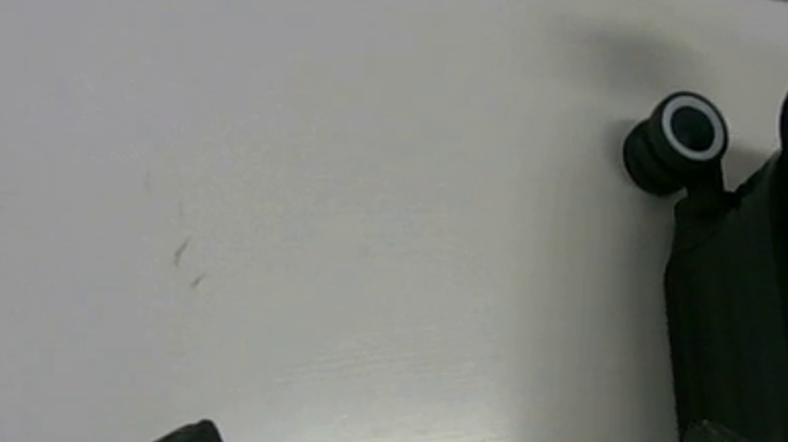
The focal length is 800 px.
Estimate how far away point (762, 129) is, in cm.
62.3
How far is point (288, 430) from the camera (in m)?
0.405
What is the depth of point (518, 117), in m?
0.518
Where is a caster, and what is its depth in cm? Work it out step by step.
Pixel: (674, 149)
Endpoints: (626, 144), (727, 144)
Size in the image = 727 - 626 = 101 px
Physical size: about 6.6 cm
Depth = focal length * physical size / size in the image = 800 * 6.6 / 101 = 52.3 cm
